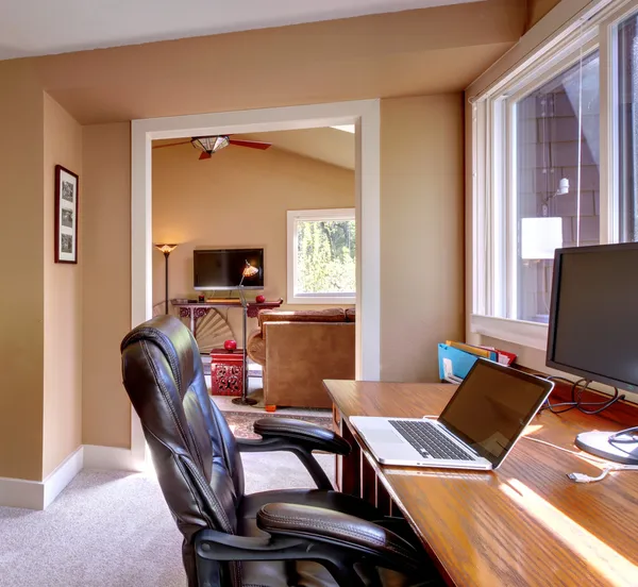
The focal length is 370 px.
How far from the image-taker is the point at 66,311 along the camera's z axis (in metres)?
2.25

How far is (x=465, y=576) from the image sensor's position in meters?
0.56

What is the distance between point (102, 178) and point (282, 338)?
1.84 meters

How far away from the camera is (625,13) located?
1268mm

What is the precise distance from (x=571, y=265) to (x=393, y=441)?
754 millimetres

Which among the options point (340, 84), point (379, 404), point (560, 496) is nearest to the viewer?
point (560, 496)

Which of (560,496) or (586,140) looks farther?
(586,140)

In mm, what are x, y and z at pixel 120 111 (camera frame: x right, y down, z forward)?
(-1180, -1085, 2223)

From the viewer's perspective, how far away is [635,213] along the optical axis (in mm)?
1290

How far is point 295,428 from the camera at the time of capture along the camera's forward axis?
4.12 ft

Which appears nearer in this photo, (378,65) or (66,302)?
(378,65)

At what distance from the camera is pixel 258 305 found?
5.36 meters

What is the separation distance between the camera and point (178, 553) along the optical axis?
5.49 ft

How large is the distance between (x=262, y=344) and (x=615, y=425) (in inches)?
113

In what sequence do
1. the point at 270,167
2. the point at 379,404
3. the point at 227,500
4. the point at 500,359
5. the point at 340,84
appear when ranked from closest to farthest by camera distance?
the point at 227,500, the point at 379,404, the point at 500,359, the point at 340,84, the point at 270,167

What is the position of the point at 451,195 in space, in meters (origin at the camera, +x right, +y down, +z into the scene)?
(0.74, -0.55, 2.08)

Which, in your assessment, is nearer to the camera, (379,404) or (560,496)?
(560,496)

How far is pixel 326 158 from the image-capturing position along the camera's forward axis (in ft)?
17.4

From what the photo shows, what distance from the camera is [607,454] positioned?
942mm

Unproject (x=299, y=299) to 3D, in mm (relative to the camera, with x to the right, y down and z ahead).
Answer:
(-298, 89, 5664)

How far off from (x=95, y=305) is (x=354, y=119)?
1988mm

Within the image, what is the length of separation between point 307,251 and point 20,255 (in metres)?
3.98

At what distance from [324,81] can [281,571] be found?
2.06 m
